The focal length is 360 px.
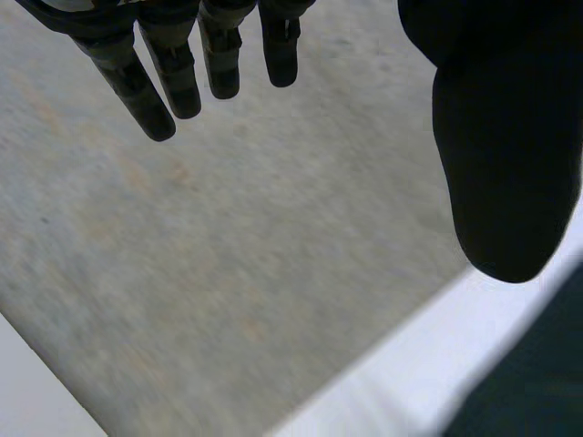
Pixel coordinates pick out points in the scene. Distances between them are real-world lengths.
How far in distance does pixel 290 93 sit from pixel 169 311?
378 millimetres

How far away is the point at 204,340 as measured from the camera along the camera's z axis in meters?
0.542

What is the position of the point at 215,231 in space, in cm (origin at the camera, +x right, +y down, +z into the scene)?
(-11.6, 1.5, 54.0)

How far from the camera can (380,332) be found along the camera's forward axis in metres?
0.581

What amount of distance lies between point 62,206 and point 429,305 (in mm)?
581

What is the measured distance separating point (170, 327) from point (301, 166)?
1.029ft

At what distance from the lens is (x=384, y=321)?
0.582 metres

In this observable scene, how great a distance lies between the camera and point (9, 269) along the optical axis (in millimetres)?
498

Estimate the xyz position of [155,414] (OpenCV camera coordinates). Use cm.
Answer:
(-20.6, 29.1, 53.3)

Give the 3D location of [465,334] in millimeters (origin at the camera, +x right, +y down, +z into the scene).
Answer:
(241, 158, 496)

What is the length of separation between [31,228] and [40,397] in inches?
9.18

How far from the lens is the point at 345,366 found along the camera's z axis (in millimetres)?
575

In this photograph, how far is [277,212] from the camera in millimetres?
552

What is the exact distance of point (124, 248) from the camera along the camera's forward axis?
0.521 metres

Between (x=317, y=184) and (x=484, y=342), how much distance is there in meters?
0.322

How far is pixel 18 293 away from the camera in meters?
0.501

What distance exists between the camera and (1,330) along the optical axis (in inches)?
19.27

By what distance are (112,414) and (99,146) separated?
15.56 inches
